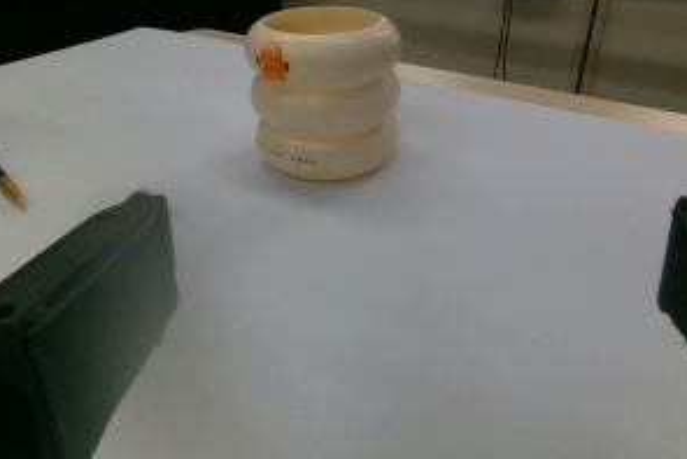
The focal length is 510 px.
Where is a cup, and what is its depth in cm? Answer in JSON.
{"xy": [322, 50], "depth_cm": 29.7}
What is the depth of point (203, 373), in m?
0.213
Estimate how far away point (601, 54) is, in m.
1.458
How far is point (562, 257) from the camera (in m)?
0.277
